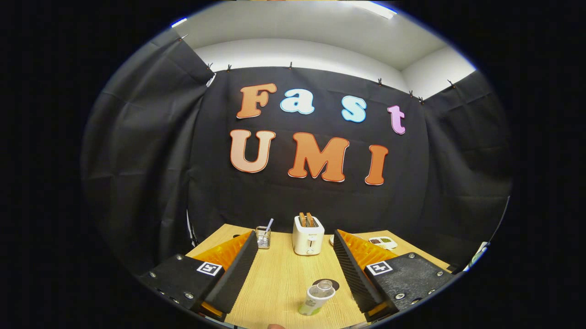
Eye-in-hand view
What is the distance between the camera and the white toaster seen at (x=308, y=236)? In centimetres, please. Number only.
51.6
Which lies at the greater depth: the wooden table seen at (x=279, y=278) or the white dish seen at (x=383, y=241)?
white dish
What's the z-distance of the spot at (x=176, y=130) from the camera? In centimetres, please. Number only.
68.1
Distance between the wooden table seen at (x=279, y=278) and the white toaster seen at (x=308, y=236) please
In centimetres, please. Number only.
21.9
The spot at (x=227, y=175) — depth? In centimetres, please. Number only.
85.4
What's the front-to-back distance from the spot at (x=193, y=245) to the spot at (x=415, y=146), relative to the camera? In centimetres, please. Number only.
15.7
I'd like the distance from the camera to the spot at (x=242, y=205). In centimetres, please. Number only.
85.0
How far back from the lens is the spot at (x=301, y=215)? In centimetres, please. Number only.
65.7
